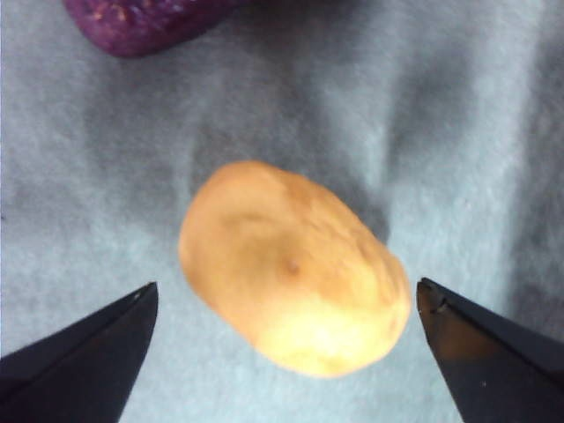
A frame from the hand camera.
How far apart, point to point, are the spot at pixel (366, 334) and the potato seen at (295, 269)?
1.4 inches

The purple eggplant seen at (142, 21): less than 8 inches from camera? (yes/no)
Yes

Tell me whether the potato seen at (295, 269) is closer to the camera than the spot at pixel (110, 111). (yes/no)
Yes

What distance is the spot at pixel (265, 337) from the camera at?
5.0 inches

